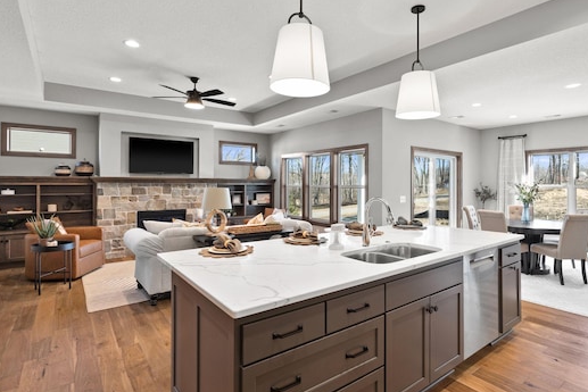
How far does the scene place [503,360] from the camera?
2.48 metres

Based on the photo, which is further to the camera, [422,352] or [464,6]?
[464,6]

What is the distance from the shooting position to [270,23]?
3185 millimetres

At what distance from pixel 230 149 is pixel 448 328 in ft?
22.4

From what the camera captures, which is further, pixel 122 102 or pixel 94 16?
pixel 122 102

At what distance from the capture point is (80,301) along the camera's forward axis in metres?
4.05

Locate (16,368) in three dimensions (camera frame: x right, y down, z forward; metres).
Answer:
(-1.99, 1.24, 2.66)

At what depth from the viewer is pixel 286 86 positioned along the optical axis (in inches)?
78.7

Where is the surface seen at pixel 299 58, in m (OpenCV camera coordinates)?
(0.03, -0.73, 1.77)

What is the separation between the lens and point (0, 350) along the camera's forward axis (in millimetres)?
2943

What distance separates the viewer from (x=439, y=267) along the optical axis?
208 centimetres

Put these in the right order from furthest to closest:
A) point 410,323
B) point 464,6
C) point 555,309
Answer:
point 555,309
point 464,6
point 410,323

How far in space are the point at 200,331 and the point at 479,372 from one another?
1990mm

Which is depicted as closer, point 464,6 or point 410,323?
point 410,323

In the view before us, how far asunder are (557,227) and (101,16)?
5871 millimetres

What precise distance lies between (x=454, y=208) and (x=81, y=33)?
22.2 feet

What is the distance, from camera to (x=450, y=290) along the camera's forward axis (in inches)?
85.2

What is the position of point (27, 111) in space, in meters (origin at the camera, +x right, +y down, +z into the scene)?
(-4.58, -1.47, 6.17)

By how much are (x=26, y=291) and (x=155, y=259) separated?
1904mm

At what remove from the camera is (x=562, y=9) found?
8.34ft

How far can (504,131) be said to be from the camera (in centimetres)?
694

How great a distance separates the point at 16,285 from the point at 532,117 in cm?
856

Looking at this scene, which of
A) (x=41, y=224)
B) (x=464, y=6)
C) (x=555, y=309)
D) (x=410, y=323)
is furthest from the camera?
(x=41, y=224)
